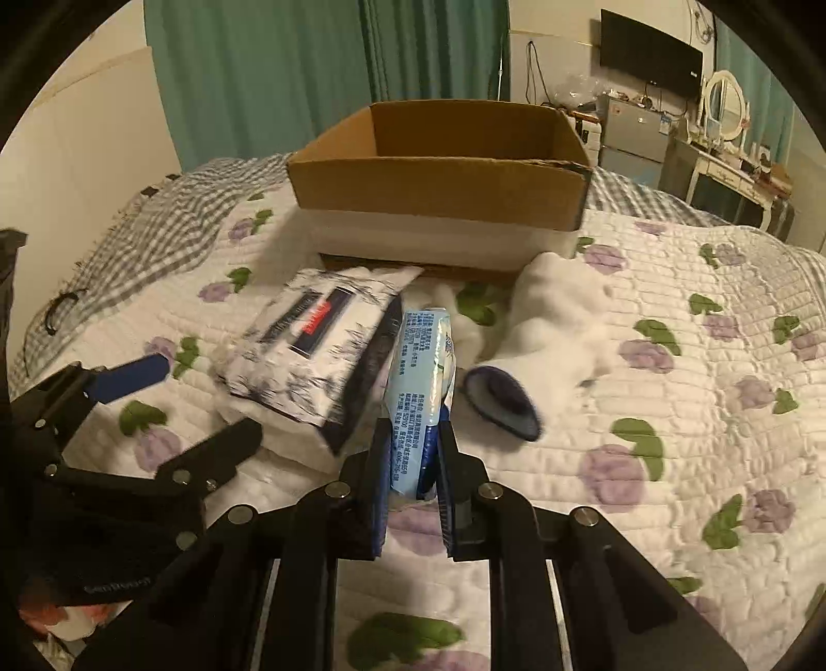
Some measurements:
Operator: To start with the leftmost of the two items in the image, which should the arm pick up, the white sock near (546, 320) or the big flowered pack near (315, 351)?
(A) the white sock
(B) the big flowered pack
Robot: (B) the big flowered pack
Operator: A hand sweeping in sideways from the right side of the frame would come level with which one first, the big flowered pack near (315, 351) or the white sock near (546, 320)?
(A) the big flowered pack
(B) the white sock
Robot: (B) the white sock
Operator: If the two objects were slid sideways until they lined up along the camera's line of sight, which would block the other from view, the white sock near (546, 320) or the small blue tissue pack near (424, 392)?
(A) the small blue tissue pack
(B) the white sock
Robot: (A) the small blue tissue pack
